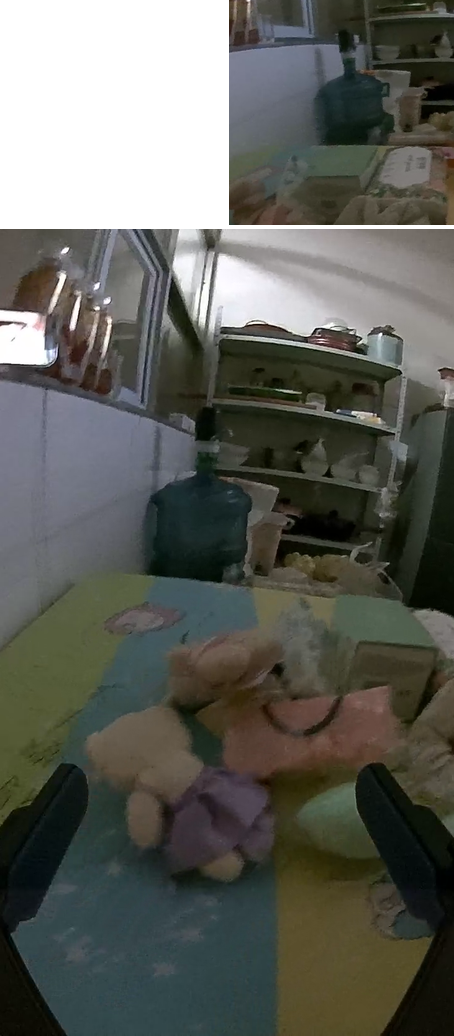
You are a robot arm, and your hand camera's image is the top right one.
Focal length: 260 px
the spot at [427, 128] camera range: 129.7 centimetres
camera range to the spot at [281, 55]: 82.4 centimetres
extra camera distance the spot at [346, 67] compared to the spot at [280, 199]: 79.4 centimetres
the spot at [398, 144] depth: 103.5 centimetres
3D dist the spot at [281, 55] to the spot at [236, 35]: 23.3 centimetres
the spot at [236, 35]-the spot at [346, 140] closer to camera: the spot at [236, 35]
